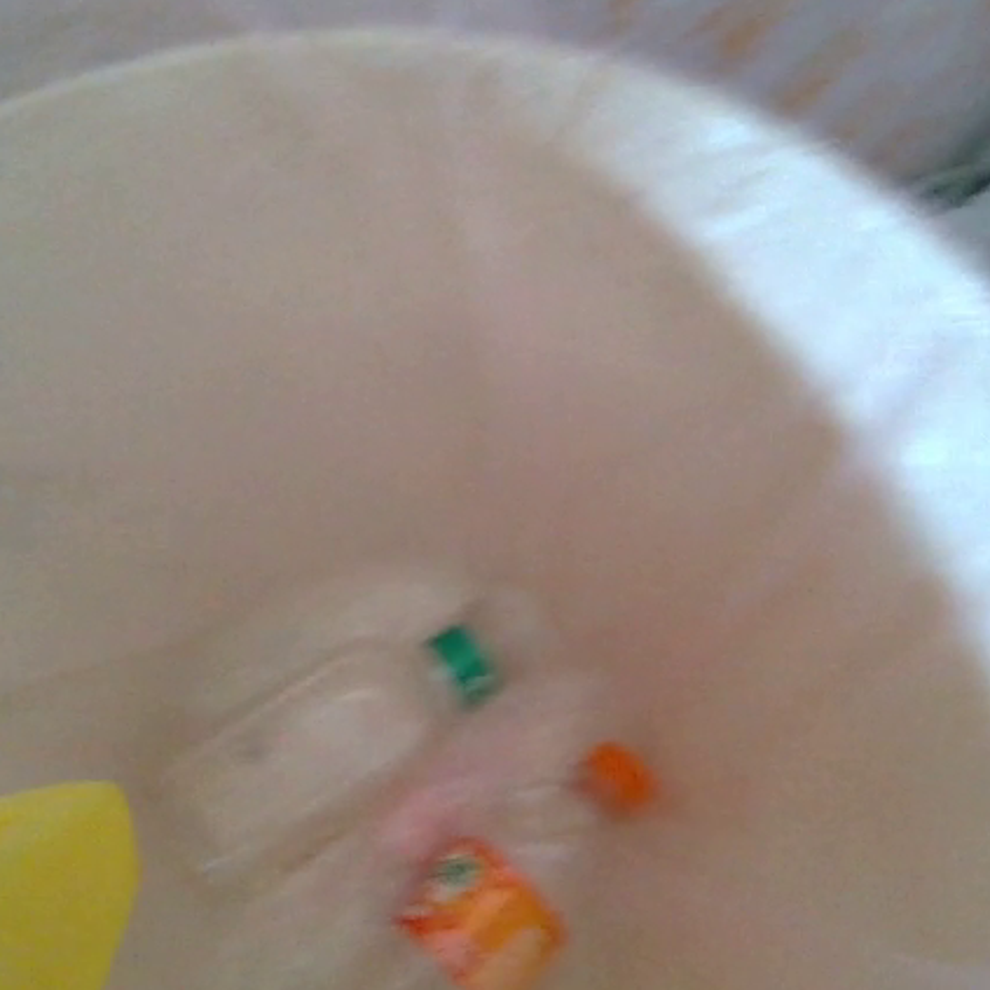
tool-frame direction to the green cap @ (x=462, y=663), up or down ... Down.
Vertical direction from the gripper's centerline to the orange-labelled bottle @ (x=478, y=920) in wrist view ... Down.
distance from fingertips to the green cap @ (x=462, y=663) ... 0.30 m.
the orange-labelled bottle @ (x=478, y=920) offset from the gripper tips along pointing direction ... 0.16 m.
